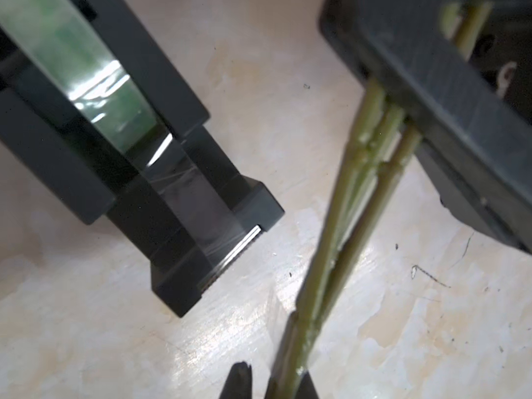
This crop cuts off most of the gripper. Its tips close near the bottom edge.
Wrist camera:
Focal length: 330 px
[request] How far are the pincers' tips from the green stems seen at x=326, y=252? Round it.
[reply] The gap is 5 cm.
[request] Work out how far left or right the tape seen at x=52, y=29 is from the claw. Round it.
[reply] It's 4 cm left.
